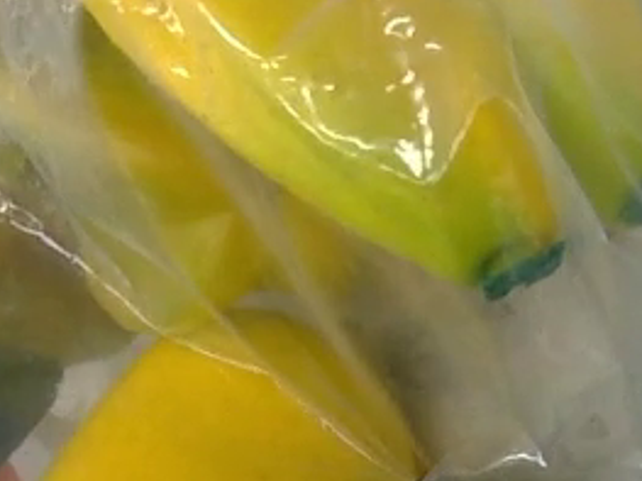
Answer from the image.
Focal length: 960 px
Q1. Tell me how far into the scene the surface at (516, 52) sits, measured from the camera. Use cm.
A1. The surface at (516, 52) sits about 11.4 centimetres away.

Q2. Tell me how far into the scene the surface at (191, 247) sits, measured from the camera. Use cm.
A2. The surface at (191, 247) sits about 16.5 centimetres away.

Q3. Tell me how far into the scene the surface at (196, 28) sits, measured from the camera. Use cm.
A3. The surface at (196, 28) sits about 11.8 centimetres away.

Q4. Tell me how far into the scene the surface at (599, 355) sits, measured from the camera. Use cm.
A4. The surface at (599, 355) sits about 14.0 centimetres away.

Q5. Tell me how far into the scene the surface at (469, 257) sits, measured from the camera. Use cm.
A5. The surface at (469, 257) sits about 11.1 centimetres away.

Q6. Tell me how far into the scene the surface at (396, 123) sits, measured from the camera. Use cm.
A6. The surface at (396, 123) sits about 10.9 centimetres away.

